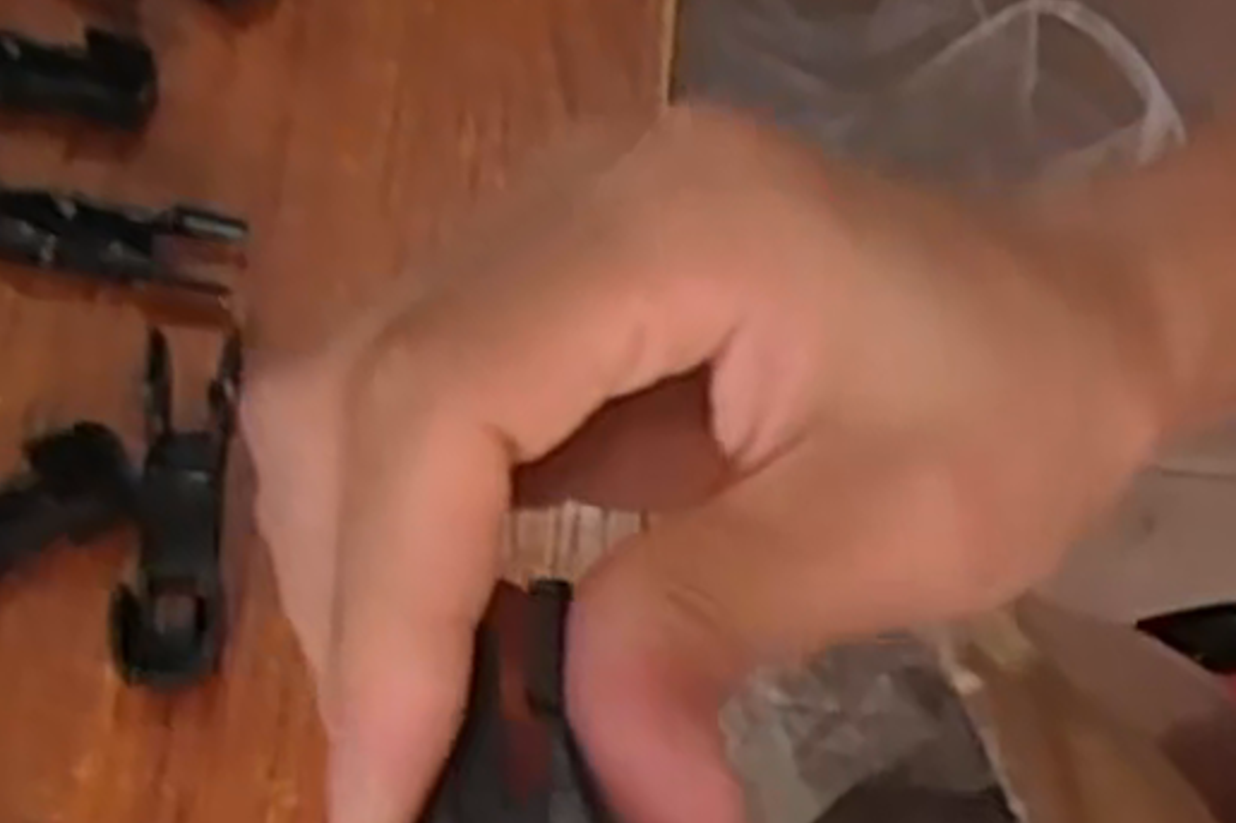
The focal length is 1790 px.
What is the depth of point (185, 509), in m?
0.264
